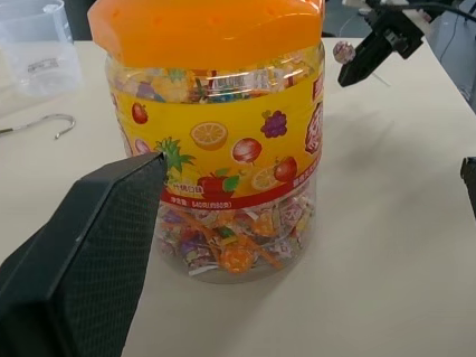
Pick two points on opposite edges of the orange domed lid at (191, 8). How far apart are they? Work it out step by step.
True span ~ 13.9 cm
Edge pixels: (91, 8), (323, 8)
Span in the image = 323 - 91 = 232 px
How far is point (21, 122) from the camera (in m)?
0.511
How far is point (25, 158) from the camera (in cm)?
44.6
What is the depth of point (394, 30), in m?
0.449
